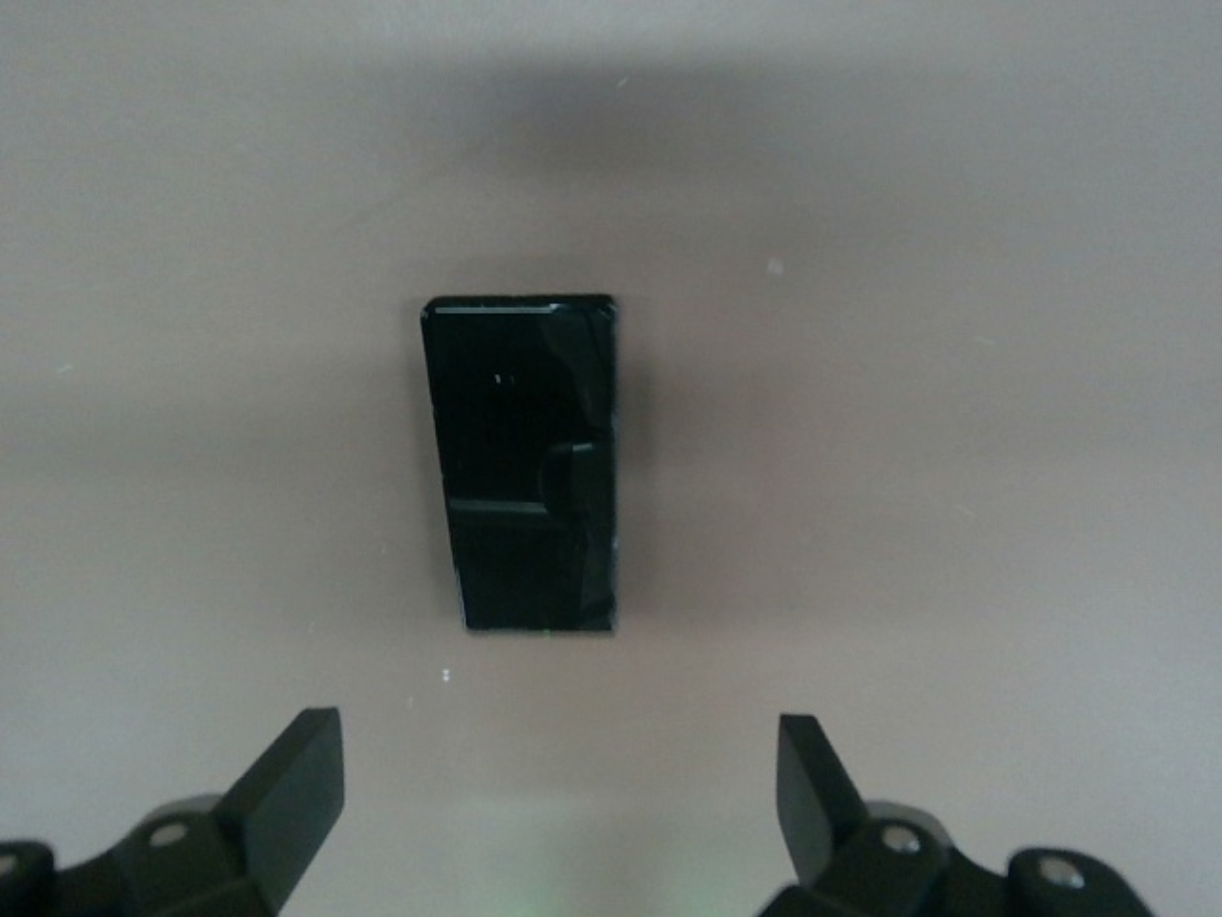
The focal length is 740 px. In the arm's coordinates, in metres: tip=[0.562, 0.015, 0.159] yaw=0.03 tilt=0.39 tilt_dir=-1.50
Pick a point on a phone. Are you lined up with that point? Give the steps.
Phone: at (522, 465)
Where the gripper would land: (577, 433)
Error right in the picture ≈ -0.023 m
Error up in the picture ≈ -0.014 m
Picture right, in the arm's axes = (cos(yaw), sin(yaw)) = (cos(0.03), sin(0.03)) = (1.000, 0.030)
Picture up, in the arm's axes = (-sin(yaw), cos(yaw)) = (-0.030, 1.000)
Move = error right · picture right + error up · picture up = -0.023 · (1.000, 0.030) + (-0.014) · (-0.030, 1.000) = (-0.023, -0.015) m
Target = tip + move = (0.562, 0.015) + (-0.023, -0.015) = (0.539, 0.000) m
Length of the move = √((-0.023)² + (-0.015)²) = 0.027 m
Lined up (within 0.02 m)? 0.027 ≥ 0.02, so no
